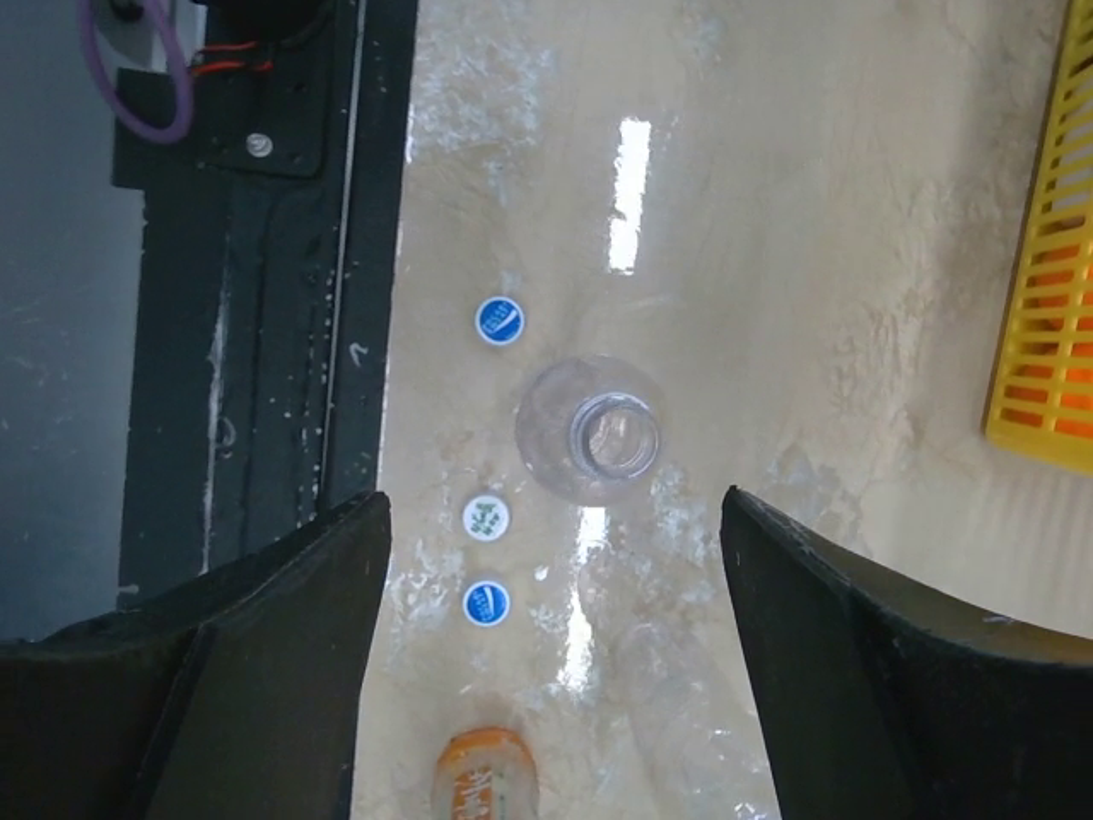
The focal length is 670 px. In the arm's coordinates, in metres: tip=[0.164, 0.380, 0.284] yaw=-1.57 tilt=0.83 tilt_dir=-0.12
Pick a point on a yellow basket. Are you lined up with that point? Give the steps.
Yellow basket: at (1042, 393)
Where the gripper would land if lowered vertically: (503, 427)
Error right in the picture ≈ 0.317 m
Error up in the picture ≈ 0.020 m
Picture right, in the arm's axes = (cos(yaw), sin(yaw)) = (cos(-1.57), sin(-1.57)) = (0.001, -1.000)
Picture up, in the arm's axes = (-sin(yaw), cos(yaw)) = (1.000, 0.001)
Move = error right · picture right + error up · picture up = 0.317 · (0.001, -1.000) + 0.020 · (1.000, 0.001) = (0.020, -0.317) m
New position = tip + move = (0.164, 0.380) + (0.020, -0.317) = (0.184, 0.063) m
Length of the move = √(0.020² + (-0.317)²) = 0.318 m
Lined up (within 0.02 m)? 0.318 ≥ 0.02, so no
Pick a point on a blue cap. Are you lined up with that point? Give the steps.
Blue cap: at (499, 320)
Where the gripper would land if lowered vertically: (503, 427)
Error right in the picture ≈ -0.002 m
Error up in the picture ≈ 0.065 m
Picture right, in the arm's axes = (cos(yaw), sin(yaw)) = (cos(-1.57), sin(-1.57)) = (0.001, -1.000)
Picture up, in the arm's axes = (-sin(yaw), cos(yaw)) = (1.000, 0.001)
Move = error right · picture right + error up · picture up = -0.002 · (0.001, -1.000) + 0.065 · (1.000, 0.001) = (0.065, 0.002) m
New position = tip + move = (0.164, 0.380) + (0.065, 0.002) = (0.229, 0.382) m
Length of the move = √(0.065² + 0.002²) = 0.065 m
Lined up (within 0.02 m)? 0.065 ≥ 0.02, so no
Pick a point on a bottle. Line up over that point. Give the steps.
Bottle: at (487, 781)
Where the gripper would land if lowered vertically: (503, 427)
Error right in the picture ≈ -0.013 m
Error up in the picture ≈ -0.193 m
Picture right, in the arm's axes = (cos(yaw), sin(yaw)) = (cos(-1.57), sin(-1.57)) = (0.001, -1.000)
Picture up, in the arm's axes = (-sin(yaw), cos(yaw)) = (1.000, 0.001)
Move = error right · picture right + error up · picture up = -0.013 · (0.001, -1.000) + (-0.193) · (1.000, 0.001) = (-0.193, 0.013) m
New position = tip + move = (0.164, 0.380) + (-0.193, 0.013) = (-0.029, 0.393) m
Length of the move = √((-0.193)² + 0.013²) = 0.193 m
Lined up to begin with (within 0.02 m)? 0.193 ≥ 0.02, so no
